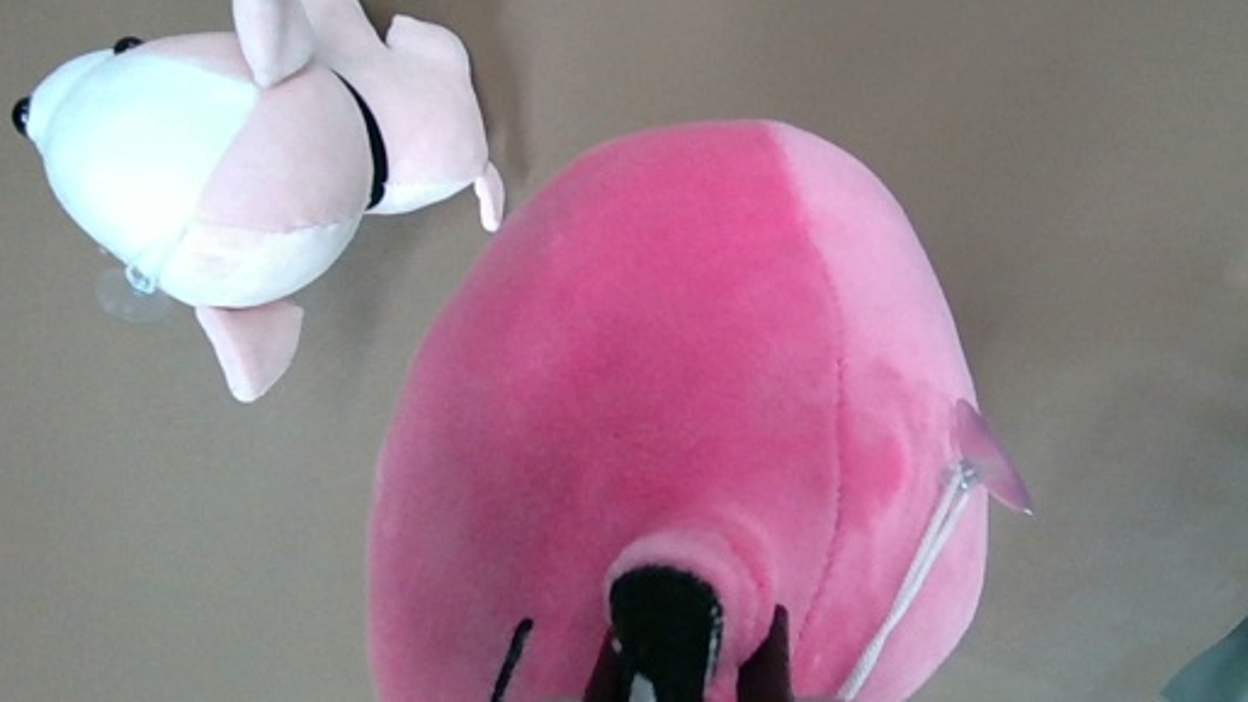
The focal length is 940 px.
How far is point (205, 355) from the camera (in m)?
0.539
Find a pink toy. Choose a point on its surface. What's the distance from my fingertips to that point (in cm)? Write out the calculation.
Where the fingertips would meet: pixel (698, 654), depth: about 16.4 cm
Pink toy: pixel (688, 416), depth: about 17.1 cm
Forward = object depth - fingertip depth = 17.1 - 16.4 = 0.7 cm
Right of the fingertips: about -0.2 cm
Down from the fingertips: about -4.1 cm
Total distance = sqrt(forward^2 + right^2 + down^2) = sqrt(0.7^2 + (-0.2)^2 + (-4.1)^2) = 4.2 cm
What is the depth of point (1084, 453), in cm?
65.7
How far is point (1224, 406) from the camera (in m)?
0.650
